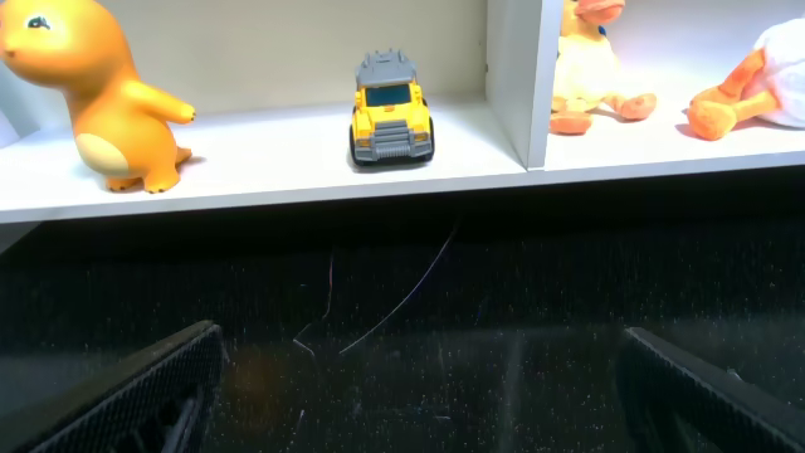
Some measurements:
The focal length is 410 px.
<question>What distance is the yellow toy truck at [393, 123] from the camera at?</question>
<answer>~26.6 centimeters.</answer>
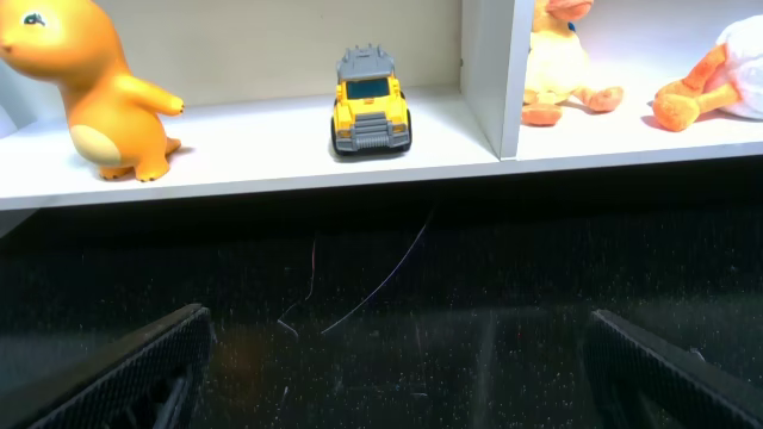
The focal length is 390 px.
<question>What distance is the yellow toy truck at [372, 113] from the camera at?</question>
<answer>~26.5 centimeters.</answer>
